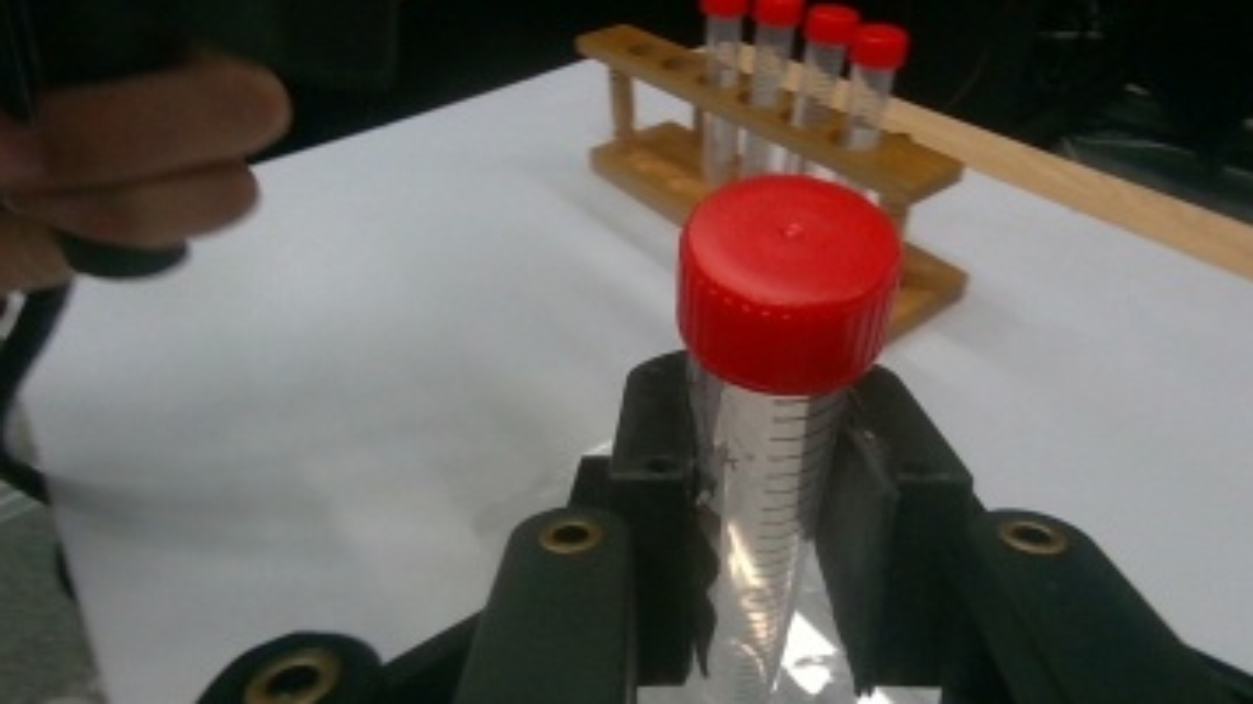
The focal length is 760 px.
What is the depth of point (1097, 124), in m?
1.901
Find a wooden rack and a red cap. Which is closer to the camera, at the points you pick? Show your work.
Wooden rack: pixel (649, 159), depth ≈ 47.7 cm
Red cap: pixel (789, 264), depth ≈ 5.7 cm
Compare the depths: 5.7 < 47.7
Answer: red cap
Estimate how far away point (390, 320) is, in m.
0.384
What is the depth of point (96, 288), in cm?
41.1
